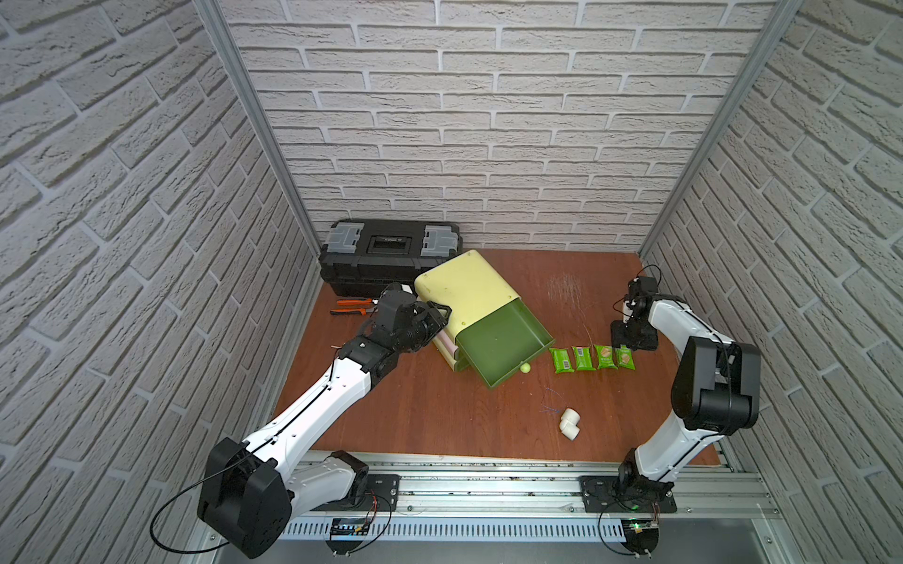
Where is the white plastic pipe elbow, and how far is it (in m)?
(570, 419), 0.836 m
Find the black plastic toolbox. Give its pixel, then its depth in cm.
(357, 258), 97.2 cm
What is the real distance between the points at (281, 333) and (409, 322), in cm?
62.5
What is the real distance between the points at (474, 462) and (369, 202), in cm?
82.7
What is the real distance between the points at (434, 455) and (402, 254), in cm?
53.4
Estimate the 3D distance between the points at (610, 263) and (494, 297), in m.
0.619
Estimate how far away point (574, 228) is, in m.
1.196
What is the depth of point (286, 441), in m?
0.431
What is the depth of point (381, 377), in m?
0.587
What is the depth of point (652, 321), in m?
0.686
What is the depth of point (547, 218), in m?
1.164
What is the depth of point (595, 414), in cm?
87.4
